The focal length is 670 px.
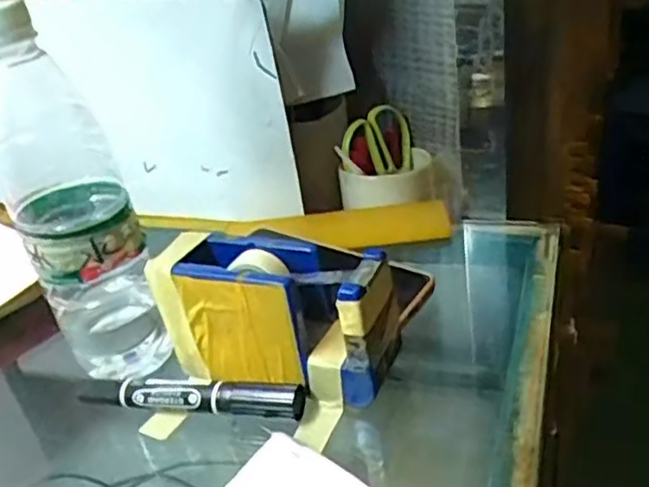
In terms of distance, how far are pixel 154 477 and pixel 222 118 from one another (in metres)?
0.301

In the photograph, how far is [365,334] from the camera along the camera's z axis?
1.147ft

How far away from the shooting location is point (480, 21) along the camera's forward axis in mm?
469

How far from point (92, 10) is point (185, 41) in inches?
3.08

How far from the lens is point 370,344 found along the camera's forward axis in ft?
1.172

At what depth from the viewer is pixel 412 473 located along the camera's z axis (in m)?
0.549

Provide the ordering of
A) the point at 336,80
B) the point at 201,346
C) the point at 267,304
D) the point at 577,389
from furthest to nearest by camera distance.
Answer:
the point at 577,389 → the point at 336,80 → the point at 201,346 → the point at 267,304

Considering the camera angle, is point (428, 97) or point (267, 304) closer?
point (267, 304)

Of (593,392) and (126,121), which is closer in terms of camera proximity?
(126,121)

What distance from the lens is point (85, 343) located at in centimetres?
42.3

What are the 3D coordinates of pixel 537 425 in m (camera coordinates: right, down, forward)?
(0.113, 0.097, 0.351)

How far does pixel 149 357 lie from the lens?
0.456 m

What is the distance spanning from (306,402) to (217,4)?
29.2cm

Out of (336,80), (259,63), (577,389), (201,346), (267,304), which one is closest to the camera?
(267,304)

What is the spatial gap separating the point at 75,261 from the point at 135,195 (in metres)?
0.260

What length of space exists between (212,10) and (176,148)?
139 millimetres

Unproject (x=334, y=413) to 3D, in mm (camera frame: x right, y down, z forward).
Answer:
(6, 96, 380)

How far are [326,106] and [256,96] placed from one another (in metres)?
0.097

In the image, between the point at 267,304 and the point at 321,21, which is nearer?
the point at 267,304

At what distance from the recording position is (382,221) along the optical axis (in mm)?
566

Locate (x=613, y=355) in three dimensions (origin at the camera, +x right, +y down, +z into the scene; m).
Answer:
(0.712, 0.278, 1.612)

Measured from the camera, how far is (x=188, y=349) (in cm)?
41.1

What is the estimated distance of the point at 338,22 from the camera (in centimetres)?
55.5
